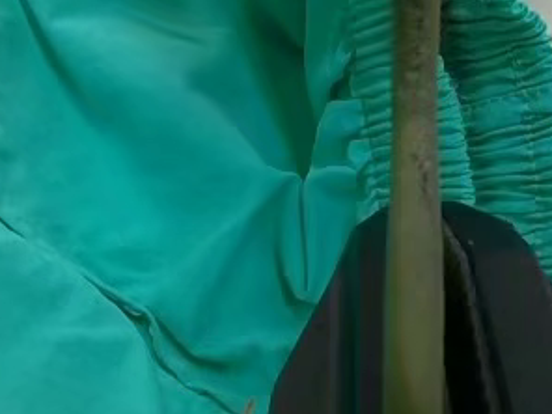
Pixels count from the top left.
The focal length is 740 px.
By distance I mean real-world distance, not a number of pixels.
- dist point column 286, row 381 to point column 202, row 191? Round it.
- ~0.12m
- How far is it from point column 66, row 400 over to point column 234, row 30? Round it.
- ~0.10m
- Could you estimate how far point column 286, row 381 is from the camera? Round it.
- ~0.07m
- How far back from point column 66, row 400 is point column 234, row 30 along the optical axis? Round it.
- ~0.05m
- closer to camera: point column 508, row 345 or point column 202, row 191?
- point column 508, row 345
